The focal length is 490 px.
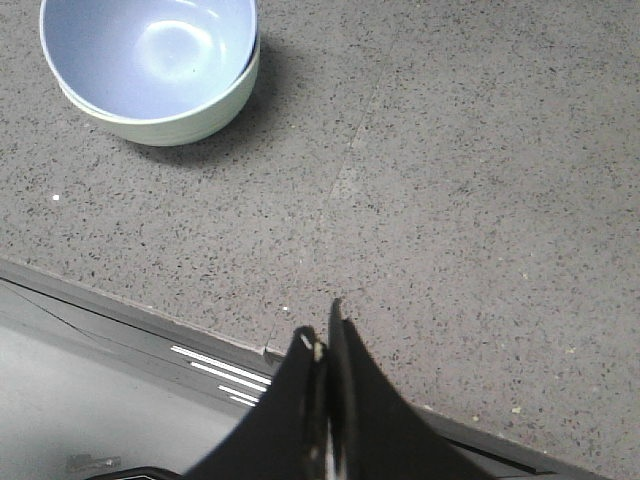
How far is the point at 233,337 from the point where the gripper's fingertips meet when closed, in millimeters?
174

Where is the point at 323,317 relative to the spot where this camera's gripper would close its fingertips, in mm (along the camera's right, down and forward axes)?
(-1, 19, 166)

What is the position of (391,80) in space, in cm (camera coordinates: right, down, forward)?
(5.0, -11.0, 36.4)

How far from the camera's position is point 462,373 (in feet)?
0.868

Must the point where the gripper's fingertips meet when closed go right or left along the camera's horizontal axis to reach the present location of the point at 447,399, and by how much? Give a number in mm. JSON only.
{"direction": "right", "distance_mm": 64}

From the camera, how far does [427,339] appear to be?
27.4 centimetres

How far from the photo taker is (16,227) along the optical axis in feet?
1.057

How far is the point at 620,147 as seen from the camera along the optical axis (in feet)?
1.076

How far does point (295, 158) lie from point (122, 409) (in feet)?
2.963

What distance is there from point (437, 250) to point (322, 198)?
0.264 ft

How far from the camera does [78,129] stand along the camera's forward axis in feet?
1.168

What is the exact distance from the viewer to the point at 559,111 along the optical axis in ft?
1.130

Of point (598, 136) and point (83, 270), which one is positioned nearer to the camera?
point (83, 270)

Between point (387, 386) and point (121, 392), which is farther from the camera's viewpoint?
point (121, 392)

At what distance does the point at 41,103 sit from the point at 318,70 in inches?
8.24

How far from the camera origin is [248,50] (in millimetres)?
304

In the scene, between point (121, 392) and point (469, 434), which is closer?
point (469, 434)

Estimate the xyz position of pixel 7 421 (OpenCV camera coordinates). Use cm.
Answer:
(-66.1, 40.1, 102.9)

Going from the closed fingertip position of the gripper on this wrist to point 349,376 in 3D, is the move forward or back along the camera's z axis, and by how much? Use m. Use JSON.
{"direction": "back", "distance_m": 0.029}

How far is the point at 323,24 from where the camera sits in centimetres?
39.4

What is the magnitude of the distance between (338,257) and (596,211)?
0.163m

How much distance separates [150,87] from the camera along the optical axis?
35.5 centimetres

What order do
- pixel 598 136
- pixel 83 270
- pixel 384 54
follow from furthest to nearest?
pixel 384 54, pixel 598 136, pixel 83 270

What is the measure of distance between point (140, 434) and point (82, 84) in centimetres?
89.1

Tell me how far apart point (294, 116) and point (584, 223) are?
0.203 meters

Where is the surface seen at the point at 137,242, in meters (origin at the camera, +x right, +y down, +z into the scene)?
(-0.118, 0.008, 0.312)

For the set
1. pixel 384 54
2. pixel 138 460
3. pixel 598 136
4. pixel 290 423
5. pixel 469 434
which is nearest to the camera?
pixel 290 423
